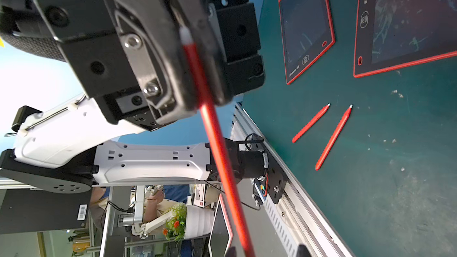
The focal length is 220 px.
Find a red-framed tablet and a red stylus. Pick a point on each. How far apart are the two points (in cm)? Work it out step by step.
Red-framed tablet: at (307, 33), depth ≈ 41.2 cm
Red stylus: at (346, 114), depth ≈ 31.5 cm
Gap across the image ≈ 15.7 cm
Depth gap = 41.2 - 31.5 = 9.7 cm
Distance = sqrt(gap across the image^2 + depth gap^2) = sqrt(15.7^2 + 9.7^2) = 18.5 cm
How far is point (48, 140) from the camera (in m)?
0.304
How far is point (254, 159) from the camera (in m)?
0.500
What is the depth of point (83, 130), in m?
0.299
